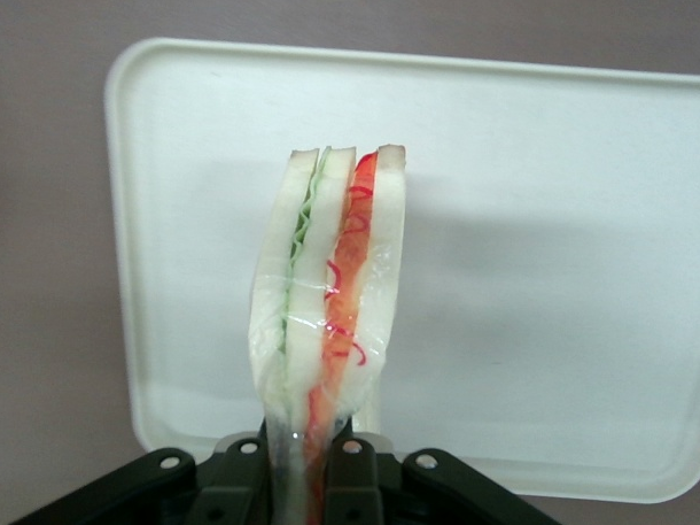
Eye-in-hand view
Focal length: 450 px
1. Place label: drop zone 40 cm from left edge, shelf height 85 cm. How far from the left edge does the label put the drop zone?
The label puts the drop zone 40 cm from the left edge.
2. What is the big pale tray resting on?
The tray is on a plain grayish-brown surface.
3. What's the depth to pixel (354, 221)? Give it in inches.
5.5 inches.
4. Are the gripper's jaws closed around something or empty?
The jaws are closed around something.
5. Find the distance between the tray at pixel (552, 219) and the camera. Give it in inches.
10.2 inches.
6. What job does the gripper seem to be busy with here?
Picking or placing a sandwich.
7. depth from camera for pixel (82, 468)
Give it in inches.
12.7 inches or so.
8. How far is the sandwich at pixel (326, 299) from me, looking through this camera? Give it in inches.
The sandwich at pixel (326, 299) sits about 5.0 inches away.
